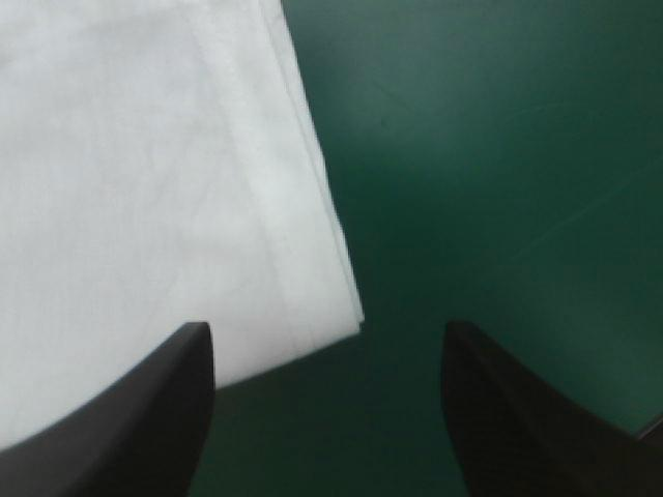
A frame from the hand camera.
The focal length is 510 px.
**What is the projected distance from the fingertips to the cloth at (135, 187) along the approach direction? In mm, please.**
57 millimeters or so.

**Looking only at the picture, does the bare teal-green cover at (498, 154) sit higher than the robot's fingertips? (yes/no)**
Yes.

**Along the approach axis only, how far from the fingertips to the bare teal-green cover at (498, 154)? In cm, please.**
6.4 centimeters from the fingertips.

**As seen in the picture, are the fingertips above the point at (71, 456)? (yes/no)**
Yes.

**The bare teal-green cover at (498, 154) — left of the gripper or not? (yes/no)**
no

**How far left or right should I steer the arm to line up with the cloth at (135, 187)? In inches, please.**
Around 2.5 inches left.

